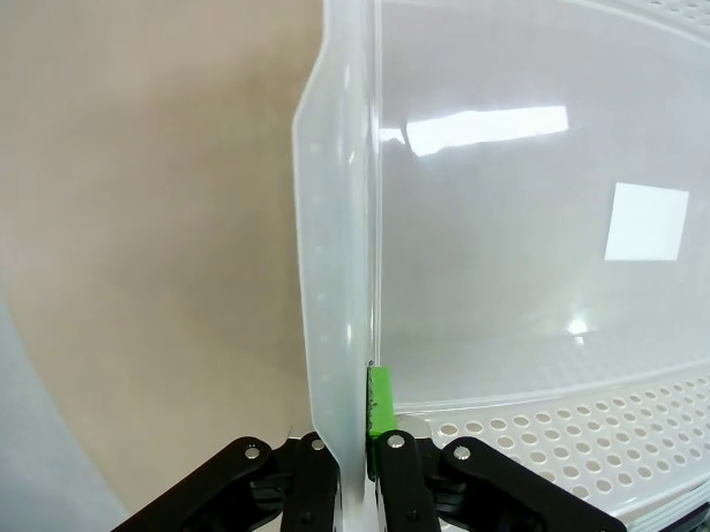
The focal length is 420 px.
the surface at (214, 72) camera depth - 135 millimeters.
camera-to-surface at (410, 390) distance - 199 millimeters.
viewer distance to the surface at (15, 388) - 186 millimeters.
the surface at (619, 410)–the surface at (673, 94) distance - 167 millimeters.
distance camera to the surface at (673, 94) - 148 millimeters.
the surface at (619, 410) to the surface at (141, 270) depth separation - 25 millimeters.
